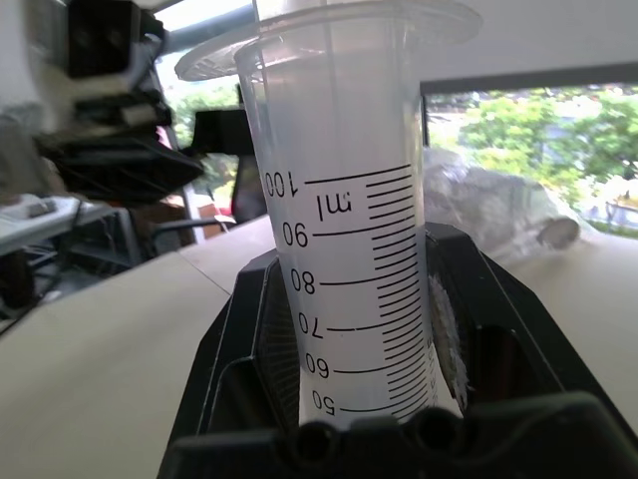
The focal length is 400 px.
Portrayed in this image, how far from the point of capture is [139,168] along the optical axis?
0.17 metres

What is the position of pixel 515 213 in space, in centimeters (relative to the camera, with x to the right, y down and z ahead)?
(22.8, -3.0, 44.3)

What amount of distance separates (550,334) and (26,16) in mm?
228

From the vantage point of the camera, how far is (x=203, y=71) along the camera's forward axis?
0.08 meters

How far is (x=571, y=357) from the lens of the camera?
65mm

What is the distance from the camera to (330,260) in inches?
3.06

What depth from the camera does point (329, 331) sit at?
0.272ft

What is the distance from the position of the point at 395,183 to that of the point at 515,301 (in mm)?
30

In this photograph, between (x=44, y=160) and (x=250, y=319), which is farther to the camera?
(x=44, y=160)

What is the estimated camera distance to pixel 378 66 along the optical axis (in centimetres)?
7.2

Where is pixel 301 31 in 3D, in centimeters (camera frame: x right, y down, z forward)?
(-0.2, -3.7, 7.0)

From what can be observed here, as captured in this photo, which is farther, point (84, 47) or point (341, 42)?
point (84, 47)

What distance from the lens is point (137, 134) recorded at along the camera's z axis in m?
0.19

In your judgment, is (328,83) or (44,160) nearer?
(328,83)

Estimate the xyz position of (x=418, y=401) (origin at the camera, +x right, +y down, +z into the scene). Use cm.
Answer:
(2.5, 3.8, 9.2)

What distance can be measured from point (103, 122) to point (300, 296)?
156mm

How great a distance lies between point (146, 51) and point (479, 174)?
383mm

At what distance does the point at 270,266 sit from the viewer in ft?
0.29

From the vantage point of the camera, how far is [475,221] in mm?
431

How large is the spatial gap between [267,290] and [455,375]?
0.04 metres

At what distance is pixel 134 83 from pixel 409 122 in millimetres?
162
